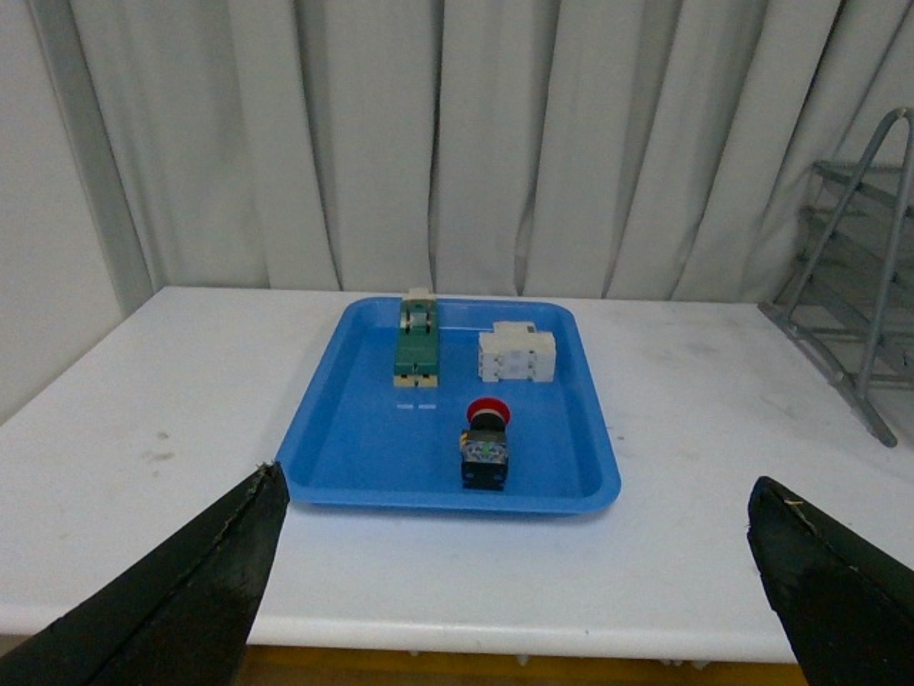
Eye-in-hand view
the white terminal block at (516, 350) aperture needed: 3.0 inches
